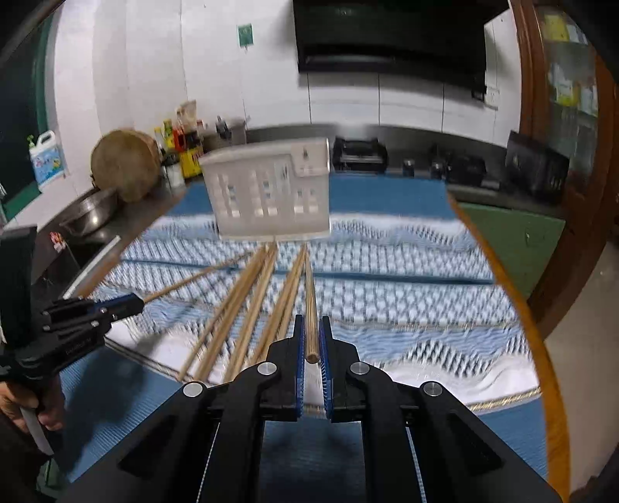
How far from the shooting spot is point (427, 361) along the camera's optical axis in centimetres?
20.0

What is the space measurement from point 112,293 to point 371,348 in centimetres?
41.1

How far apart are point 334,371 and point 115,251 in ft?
2.009

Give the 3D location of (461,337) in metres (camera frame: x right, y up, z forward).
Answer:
(0.167, -0.082, 0.213)

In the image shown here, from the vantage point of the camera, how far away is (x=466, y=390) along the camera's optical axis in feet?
0.547

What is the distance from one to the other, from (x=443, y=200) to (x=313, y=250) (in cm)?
32.8

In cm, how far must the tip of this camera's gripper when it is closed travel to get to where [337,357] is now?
4.2

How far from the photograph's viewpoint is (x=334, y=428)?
0.163m

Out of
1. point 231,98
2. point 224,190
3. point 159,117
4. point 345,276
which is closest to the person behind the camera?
point 345,276

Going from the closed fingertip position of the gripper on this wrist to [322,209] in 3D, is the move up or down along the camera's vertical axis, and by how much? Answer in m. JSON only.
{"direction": "up", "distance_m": 0.116}

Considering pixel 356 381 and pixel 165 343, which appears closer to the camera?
pixel 356 381

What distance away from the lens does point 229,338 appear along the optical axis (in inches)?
9.47

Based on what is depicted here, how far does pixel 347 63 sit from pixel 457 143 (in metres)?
0.656

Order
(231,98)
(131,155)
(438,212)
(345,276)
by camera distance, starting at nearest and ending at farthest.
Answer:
(345,276) → (438,212) → (131,155) → (231,98)

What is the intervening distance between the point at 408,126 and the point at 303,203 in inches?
37.97

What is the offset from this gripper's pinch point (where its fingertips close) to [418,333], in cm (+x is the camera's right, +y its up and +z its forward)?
(11.6, -3.9, 9.8)

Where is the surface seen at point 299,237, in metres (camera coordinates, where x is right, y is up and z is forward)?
(-0.014, 0.041, 0.376)

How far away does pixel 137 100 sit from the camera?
2.016ft

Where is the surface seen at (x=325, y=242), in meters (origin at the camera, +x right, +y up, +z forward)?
(0.026, 0.032, 0.363)

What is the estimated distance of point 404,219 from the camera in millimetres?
403

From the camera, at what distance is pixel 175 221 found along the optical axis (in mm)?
476

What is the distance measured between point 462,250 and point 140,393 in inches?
18.77

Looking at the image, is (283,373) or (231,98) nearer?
(283,373)

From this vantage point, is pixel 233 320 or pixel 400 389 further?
pixel 233 320

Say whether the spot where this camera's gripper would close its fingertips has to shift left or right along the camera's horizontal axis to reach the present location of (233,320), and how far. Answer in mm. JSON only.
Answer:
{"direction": "left", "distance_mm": 86}

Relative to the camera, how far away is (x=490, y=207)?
2.008 feet

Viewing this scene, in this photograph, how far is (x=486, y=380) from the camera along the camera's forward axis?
0.552 ft
